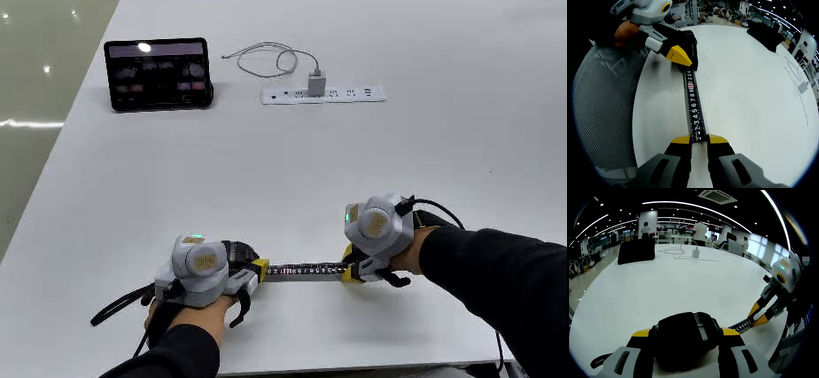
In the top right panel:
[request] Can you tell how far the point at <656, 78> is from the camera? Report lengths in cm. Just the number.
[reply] 19.0
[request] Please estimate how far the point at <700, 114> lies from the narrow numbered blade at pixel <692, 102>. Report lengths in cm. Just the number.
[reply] 2.4
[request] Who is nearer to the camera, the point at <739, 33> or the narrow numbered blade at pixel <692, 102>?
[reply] narrow numbered blade at pixel <692, 102>
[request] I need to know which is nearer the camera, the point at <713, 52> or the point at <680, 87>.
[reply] point at <680, 87>
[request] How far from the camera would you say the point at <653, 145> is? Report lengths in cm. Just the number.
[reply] 11.8
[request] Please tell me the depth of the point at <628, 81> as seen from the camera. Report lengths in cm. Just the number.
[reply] 17.6
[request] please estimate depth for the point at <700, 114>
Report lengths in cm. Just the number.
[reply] 13.0
